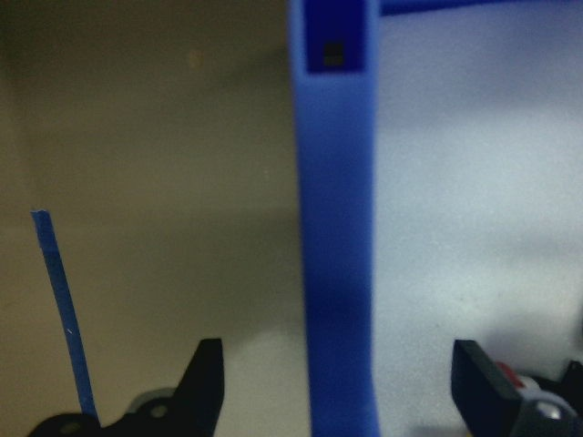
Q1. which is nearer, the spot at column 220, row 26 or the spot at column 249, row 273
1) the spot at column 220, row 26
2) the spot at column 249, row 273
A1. 1) the spot at column 220, row 26

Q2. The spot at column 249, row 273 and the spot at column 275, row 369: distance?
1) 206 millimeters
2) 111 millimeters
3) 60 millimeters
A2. 3) 60 millimeters

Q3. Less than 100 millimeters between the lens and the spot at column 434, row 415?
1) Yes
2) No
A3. 2) No

